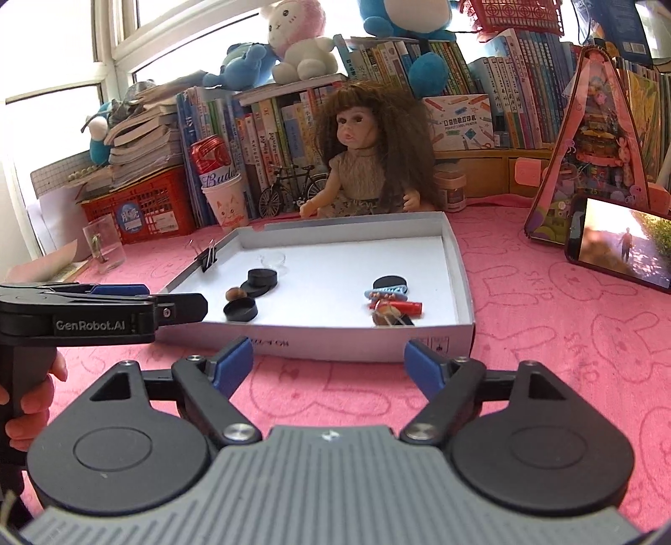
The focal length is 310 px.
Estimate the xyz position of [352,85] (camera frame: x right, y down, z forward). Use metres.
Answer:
(0.029, -0.258, 0.390)

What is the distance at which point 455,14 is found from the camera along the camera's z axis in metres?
0.462

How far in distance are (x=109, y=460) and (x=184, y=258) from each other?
0.507m

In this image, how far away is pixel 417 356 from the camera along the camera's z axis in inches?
4.56

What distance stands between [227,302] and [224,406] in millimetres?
282

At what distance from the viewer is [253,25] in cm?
60.1

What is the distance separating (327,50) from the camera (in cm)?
50.7

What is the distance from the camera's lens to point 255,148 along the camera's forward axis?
57.9cm

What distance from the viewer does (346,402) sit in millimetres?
195

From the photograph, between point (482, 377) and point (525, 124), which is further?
point (525, 124)

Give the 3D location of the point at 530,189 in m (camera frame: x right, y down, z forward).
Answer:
(0.344, -0.135, 0.452)

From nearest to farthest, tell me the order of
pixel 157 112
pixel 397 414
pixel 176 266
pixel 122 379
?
pixel 122 379
pixel 397 414
pixel 176 266
pixel 157 112

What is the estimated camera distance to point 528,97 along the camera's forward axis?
415mm

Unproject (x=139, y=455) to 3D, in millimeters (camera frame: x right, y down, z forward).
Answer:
(-36, 35, 42)

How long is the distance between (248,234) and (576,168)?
0.462 m

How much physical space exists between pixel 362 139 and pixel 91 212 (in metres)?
0.743

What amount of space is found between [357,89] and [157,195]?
486mm

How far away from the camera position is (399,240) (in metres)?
0.400

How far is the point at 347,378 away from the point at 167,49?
97.3 cm

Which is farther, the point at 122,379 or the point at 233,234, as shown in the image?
the point at 233,234

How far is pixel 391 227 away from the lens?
404 mm

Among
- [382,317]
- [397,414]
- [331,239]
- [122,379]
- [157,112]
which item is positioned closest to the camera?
[122,379]

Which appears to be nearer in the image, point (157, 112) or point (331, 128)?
point (331, 128)
